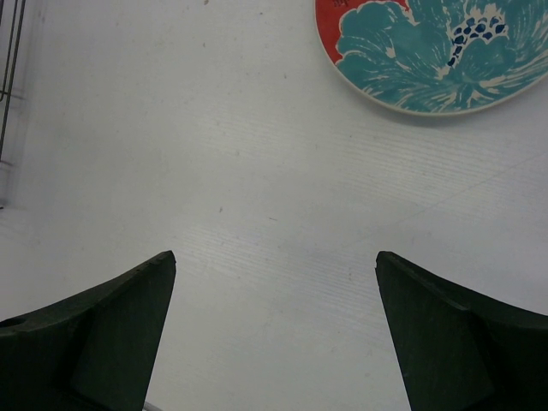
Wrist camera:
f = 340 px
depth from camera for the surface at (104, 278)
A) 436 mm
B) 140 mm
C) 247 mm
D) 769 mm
A
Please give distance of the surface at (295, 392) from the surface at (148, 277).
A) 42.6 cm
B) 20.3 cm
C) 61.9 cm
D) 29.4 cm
D
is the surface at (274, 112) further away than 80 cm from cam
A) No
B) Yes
A
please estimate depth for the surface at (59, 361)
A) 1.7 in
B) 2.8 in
B
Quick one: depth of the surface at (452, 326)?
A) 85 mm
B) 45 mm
A
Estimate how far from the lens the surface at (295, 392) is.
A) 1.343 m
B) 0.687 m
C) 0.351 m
C
